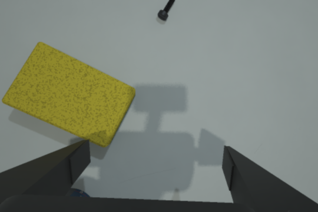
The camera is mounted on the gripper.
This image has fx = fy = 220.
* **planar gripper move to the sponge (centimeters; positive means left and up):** 8, 3
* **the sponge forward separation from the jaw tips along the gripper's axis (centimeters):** 5
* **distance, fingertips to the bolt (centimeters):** 17
